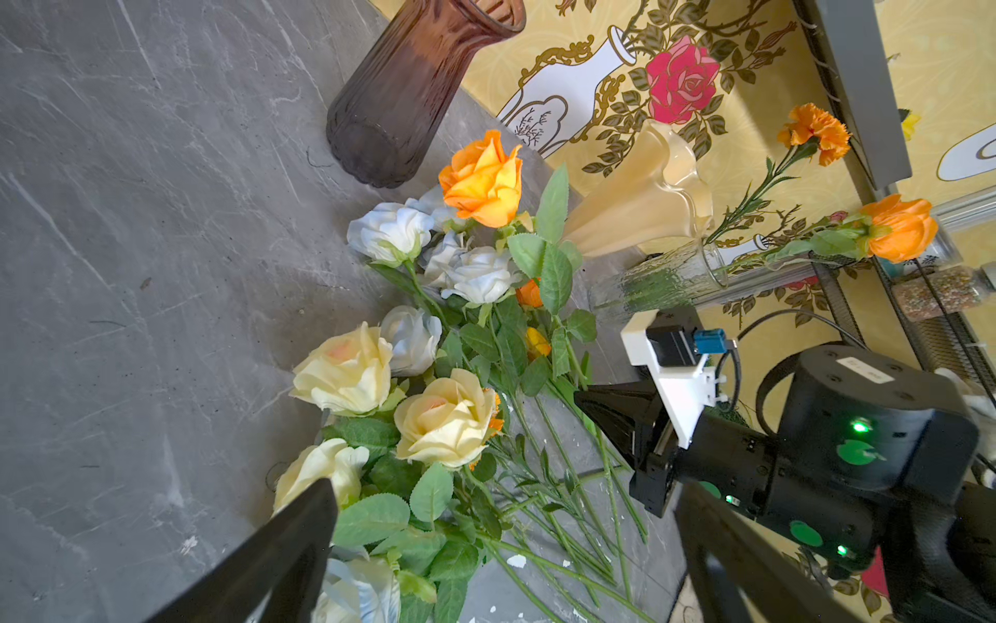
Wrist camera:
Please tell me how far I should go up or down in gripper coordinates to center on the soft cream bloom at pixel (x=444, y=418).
down 9.8 centimeters

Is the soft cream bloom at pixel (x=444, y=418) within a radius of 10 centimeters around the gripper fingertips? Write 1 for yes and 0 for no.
0

